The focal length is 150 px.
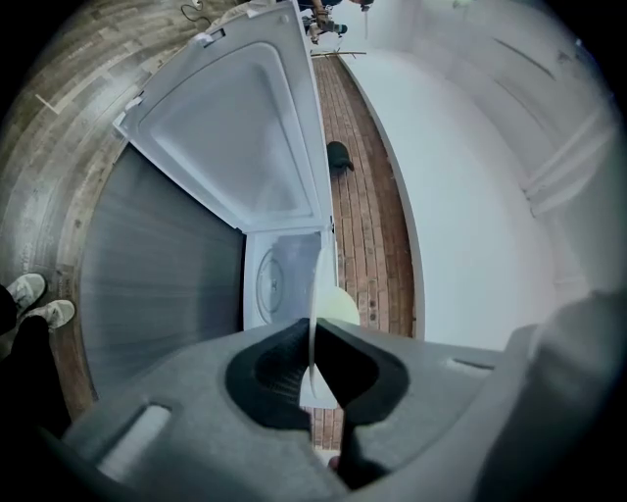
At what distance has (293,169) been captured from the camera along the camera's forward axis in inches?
7.44

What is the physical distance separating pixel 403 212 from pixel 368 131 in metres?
0.800

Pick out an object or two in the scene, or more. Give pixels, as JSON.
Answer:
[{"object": "plate", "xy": [337, 307]}]

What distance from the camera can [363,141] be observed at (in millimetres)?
1005

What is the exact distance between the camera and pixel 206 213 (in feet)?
0.850

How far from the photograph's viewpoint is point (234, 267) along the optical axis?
1.145ft

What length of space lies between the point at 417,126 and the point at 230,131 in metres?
1.402

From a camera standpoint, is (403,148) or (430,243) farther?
(403,148)

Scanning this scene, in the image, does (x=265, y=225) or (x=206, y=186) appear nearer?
(x=206, y=186)

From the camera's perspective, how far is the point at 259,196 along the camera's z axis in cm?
25.0

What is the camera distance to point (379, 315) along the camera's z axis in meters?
0.728

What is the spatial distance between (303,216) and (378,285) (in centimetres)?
65.3

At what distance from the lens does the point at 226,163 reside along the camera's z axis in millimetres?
169

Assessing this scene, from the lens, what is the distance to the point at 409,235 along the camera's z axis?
73.8 centimetres

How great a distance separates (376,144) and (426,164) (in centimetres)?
43.8

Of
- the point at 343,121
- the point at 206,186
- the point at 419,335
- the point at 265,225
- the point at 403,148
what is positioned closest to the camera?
the point at 206,186

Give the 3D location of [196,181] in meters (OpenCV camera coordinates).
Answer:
(-0.186, -0.106, 0.187)

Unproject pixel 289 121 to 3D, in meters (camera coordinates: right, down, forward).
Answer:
(-0.024, -0.128, 0.120)
